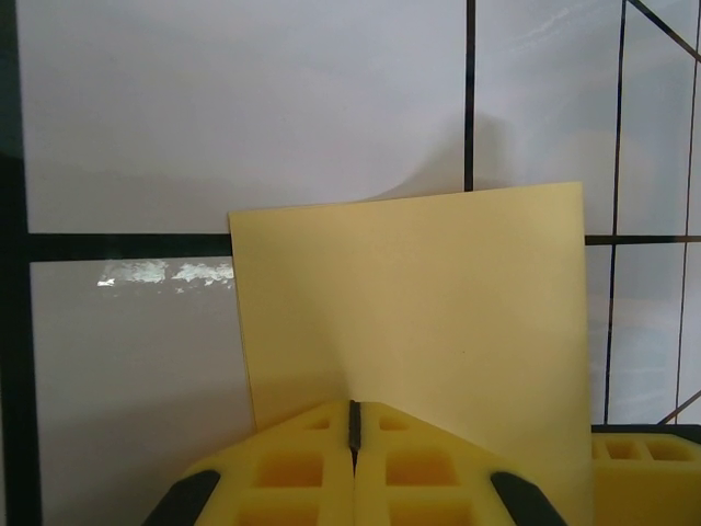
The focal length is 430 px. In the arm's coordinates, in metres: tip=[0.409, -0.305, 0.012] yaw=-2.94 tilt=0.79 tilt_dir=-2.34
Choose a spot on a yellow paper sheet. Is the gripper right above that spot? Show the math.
Yellow paper sheet: pixel (436, 307)
Where the gripper would land: (344, 418)
Gap right in the picture ~ 0.021 m
Gap up in the picture ~ 0.023 m
Picture right, in the arm's axes = (cos(yaw), sin(yaw)) = (cos(-2.94), sin(-2.94)) = (-0.980, -0.200)
Picture up, in the arm's axes = (-sin(yaw), cos(yaw)) = (0.200, -0.980)
Move = gap right * picture right + gap up * picture up = 0.021 * (-0.980, -0.200) + 0.023 * (0.200, -0.980) = (-0.016, -0.027) m
New position = tip + move = (0.409, -0.305) + (-0.016, -0.027) = (0.393, -0.332) m
Distance to move = sqrt((-0.016)**2 + (-0.027)**2) = 0.031 m
Lined up (within 0.02 m)? 0.031 >= 0.02, so no
